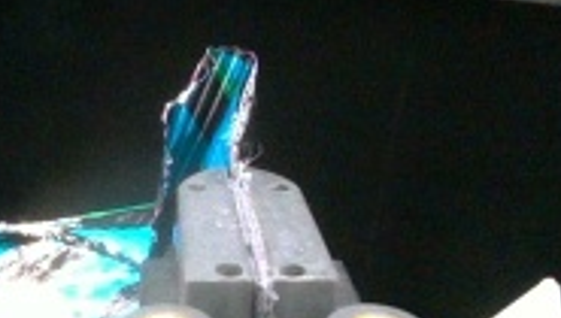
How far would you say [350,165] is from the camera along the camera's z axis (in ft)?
4.44

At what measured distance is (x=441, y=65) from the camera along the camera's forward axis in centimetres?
126.0

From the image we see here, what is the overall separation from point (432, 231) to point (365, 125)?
0.825 ft

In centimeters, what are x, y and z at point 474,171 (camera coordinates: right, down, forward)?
(35.5, 2.4, 130.9)

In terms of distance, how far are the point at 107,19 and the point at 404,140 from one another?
2.138 feet

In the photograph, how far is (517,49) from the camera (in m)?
1.23

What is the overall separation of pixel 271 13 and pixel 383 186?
0.41m

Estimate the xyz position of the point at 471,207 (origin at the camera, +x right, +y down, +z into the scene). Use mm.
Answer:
(356, 94, 1332)

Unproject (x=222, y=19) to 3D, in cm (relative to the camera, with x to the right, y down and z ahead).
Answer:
(-11.8, -27.5, 131.2)

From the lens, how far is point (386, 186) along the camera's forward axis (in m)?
1.35

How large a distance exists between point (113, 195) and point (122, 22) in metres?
0.40

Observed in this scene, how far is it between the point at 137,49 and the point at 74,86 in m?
0.18

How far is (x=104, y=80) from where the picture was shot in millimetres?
1402

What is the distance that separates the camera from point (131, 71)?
4.534 feet

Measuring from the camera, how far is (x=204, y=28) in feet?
4.35

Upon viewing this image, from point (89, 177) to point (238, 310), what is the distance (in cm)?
146.9

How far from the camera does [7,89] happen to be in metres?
1.46

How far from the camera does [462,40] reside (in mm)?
1240
